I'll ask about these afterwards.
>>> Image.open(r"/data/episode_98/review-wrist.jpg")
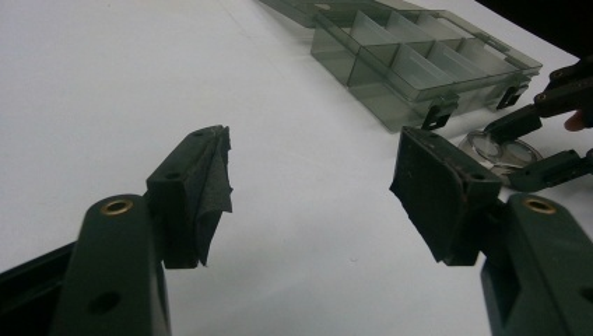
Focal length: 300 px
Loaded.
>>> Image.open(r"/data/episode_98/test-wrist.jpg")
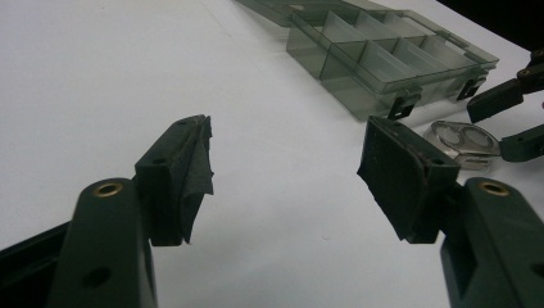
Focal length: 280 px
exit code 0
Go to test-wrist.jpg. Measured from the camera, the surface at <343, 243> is 16.1cm away.
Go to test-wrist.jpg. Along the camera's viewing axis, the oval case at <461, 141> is 22.5cm out.
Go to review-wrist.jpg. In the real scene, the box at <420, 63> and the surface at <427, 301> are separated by 18.7cm, point to point.
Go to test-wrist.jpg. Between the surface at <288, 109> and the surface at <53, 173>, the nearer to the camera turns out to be the surface at <53, 173>.
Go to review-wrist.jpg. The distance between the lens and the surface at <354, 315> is 14.1cm.
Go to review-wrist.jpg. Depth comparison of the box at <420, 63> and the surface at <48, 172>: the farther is the box at <420, 63>.
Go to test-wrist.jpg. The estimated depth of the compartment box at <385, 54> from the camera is 25.3cm.
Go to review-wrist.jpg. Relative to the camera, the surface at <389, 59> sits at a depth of 26.6cm.
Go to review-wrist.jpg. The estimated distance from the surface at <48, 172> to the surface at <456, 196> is 18.6cm.
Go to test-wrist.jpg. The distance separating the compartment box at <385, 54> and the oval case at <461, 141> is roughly 9.9cm.
